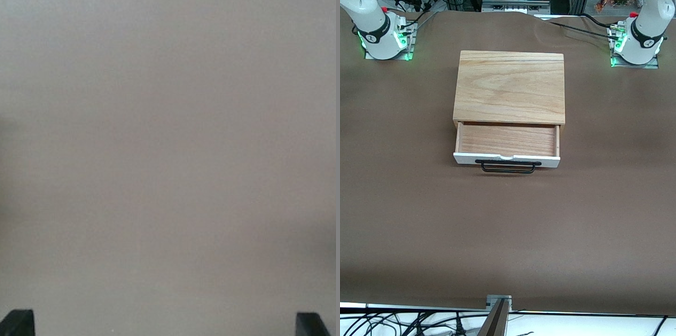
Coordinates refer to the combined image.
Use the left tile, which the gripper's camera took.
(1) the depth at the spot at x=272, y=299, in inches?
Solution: 24.2 inches
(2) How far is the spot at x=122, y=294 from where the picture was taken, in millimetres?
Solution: 640 millimetres
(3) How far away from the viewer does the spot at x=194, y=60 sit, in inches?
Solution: 21.2 inches
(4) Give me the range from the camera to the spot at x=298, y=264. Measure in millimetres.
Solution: 595 millimetres
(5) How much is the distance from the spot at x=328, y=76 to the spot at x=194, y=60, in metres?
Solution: 0.164 metres
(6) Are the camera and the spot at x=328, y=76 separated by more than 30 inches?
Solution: no
